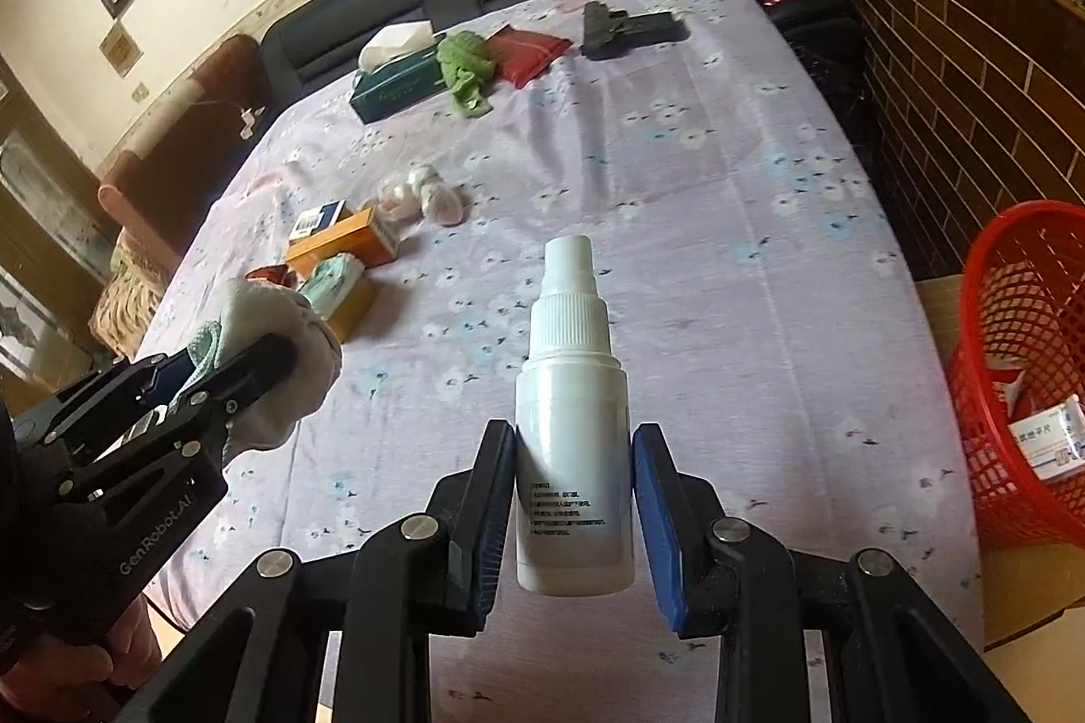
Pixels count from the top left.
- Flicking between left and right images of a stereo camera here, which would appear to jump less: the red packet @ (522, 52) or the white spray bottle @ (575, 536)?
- The red packet.
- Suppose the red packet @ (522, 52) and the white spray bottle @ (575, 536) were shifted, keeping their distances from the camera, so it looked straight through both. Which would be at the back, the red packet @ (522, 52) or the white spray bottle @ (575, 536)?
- The red packet.
